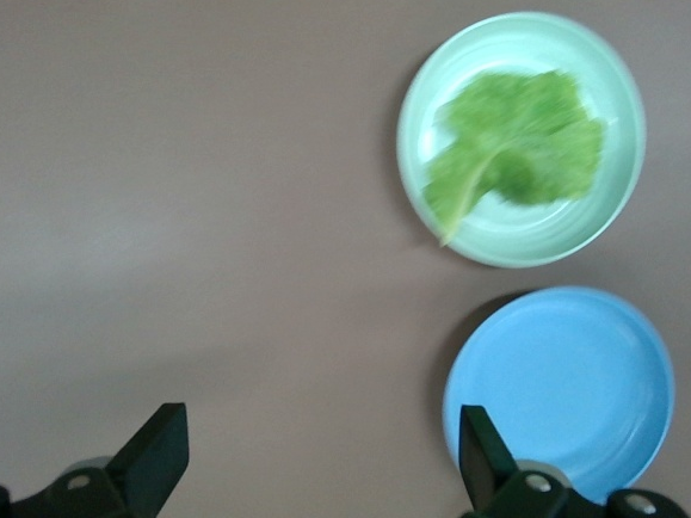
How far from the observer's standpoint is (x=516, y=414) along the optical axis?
40.1 centimetres

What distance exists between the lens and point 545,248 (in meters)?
0.383

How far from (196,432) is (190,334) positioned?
0.086m

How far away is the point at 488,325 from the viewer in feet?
1.259

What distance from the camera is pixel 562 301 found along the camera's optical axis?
38.5 cm

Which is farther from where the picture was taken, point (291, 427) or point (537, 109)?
point (291, 427)

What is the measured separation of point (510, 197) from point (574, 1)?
174mm

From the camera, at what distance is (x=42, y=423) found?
0.391 meters

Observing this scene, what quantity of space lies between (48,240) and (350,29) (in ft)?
0.987

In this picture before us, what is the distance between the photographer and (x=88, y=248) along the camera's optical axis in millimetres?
380

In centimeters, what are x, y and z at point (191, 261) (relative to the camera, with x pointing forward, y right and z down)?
(38.5, -12.8, 0.3)

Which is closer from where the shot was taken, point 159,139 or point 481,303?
point 159,139

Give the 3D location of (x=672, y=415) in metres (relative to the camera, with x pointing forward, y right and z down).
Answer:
(0.419, 0.301, 0.145)

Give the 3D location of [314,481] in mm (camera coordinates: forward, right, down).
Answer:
(408, -27, 196)

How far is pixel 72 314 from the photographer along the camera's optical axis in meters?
0.384

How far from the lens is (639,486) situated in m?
0.423

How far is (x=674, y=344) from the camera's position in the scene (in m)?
0.413

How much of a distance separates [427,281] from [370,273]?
0.164 ft

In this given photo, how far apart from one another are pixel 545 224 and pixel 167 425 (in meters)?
0.349

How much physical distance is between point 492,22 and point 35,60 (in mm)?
360
